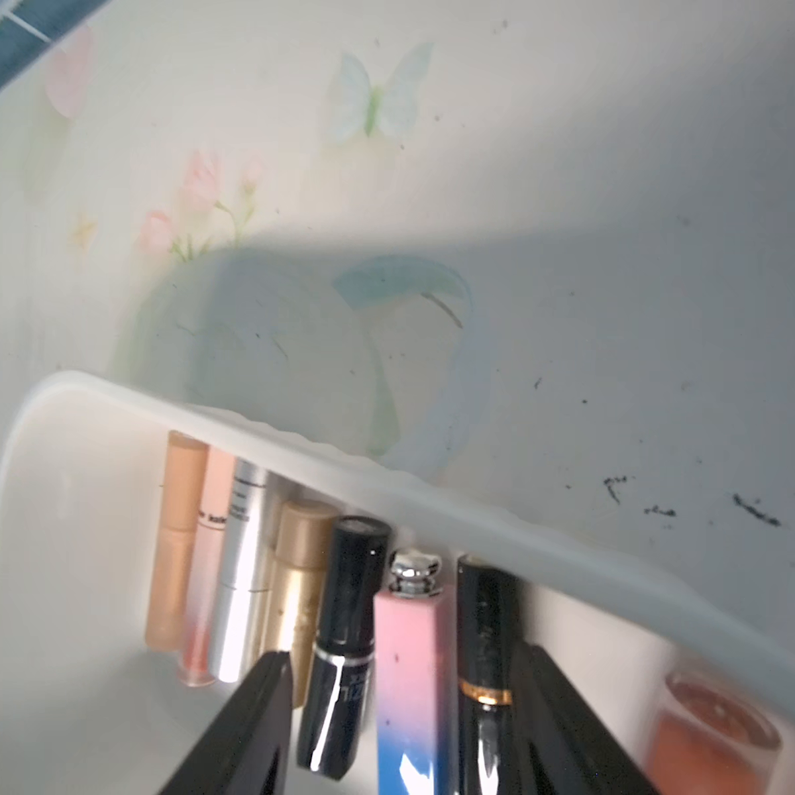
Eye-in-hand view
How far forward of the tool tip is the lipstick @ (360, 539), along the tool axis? 1.7 in
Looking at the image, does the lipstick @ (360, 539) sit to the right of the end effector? nope
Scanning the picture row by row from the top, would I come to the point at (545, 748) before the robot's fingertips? nope
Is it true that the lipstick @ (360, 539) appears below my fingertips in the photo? nope
